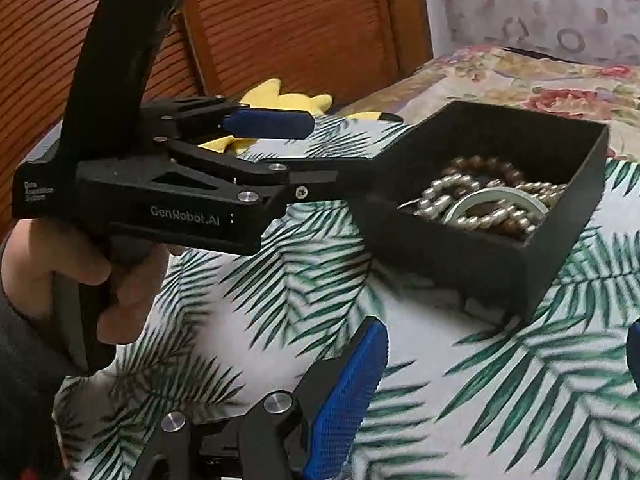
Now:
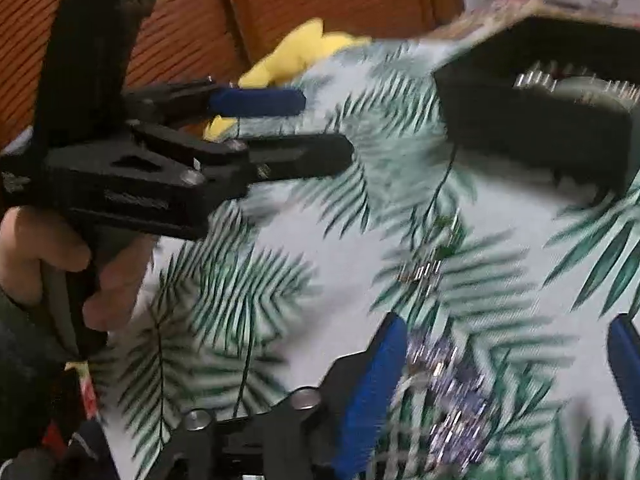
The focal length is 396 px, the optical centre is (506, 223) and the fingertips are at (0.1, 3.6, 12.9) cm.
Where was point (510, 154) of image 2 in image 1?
[421, 271]
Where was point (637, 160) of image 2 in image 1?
[548, 277]
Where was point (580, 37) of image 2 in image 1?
[505, 128]
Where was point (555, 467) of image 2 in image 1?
out of view
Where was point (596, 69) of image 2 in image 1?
[519, 165]
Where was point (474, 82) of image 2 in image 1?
[380, 201]
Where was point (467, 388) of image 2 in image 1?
out of view
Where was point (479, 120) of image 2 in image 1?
[389, 236]
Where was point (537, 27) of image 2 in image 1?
[462, 116]
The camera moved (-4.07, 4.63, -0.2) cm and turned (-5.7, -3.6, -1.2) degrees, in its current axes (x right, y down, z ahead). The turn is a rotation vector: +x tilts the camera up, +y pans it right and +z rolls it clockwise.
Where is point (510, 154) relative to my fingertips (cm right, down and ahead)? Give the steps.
In image 1: (421, 271)
Lens distortion: small
Corrected for the turn = (421, 271) rotated by (5.7, 3.6, 1.2) degrees = (447, 230)
Disparity in y = 230 - 154 = 76 px
Pixels from centre = 230 - 223 = 7 px
Depth = (focal length × move down - pixels from centre × move ahead) / disparity = (396 × 4.63 - 7 × (-0.2)) / 76 = (1833.48 - (-1.4)) / 76 = 1834.88 / 76 = 24.1 cm
Right of the camera = (x - centre x) × depth / focal length = (510 - 506) × 24.1 / 396 = 0.2 cm
Down from the camera = (y - centre y) × depth / focal length = (154 - 223) × 24.1 / 396 = -4.2 cm
Offset = (right, down, depth) - fingertips = (0.2, -4.2, 24.1) - (0.1, 3.6, 12.9) = (0.1, -7.8, 11.2) cm
Between the fingers? no
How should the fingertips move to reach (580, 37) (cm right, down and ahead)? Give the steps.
In image 1: (505, 128)
Lens distortion: too large to triangulate
Depth ≈ 28.5 cm
Right of the camera ≈ 5.8 cm
Down from the camera ≈ -14.7 cm
Offset = (right, down, depth) - fingertips = (5.8, -14.7, 28.5) - (0.1, 3.6, 12.9) = (5.7, -18.3, 15.6) cm
Between the fingers? no
